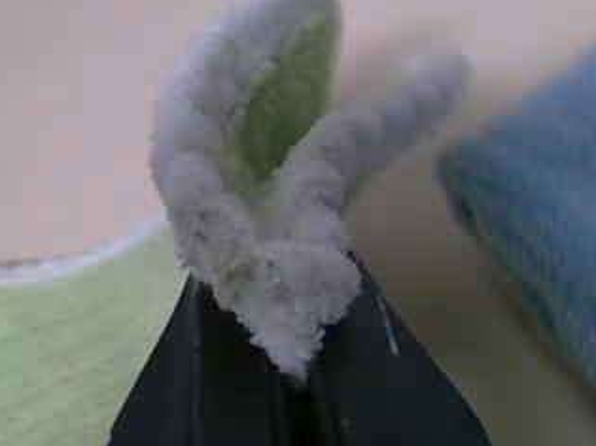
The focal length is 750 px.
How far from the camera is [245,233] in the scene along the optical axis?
7.2 centimetres

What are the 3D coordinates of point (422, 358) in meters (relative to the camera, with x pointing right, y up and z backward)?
(0.011, -0.012, -0.068)

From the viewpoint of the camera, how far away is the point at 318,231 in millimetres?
78

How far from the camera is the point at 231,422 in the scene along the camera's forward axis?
0.060 metres

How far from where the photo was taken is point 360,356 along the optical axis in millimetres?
66

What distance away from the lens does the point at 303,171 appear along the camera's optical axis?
0.282 ft

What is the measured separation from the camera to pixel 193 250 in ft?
0.235

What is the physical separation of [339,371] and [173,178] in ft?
0.084

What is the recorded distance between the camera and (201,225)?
72 millimetres

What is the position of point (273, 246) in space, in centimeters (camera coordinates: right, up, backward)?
(-0.2, -0.2, -7.0)

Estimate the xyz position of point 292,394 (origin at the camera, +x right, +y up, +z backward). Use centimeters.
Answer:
(-0.1, -1.5, -6.6)

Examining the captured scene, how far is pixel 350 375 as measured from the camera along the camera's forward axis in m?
0.064

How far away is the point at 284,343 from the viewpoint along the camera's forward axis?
66 millimetres

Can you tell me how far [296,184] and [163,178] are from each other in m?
0.015
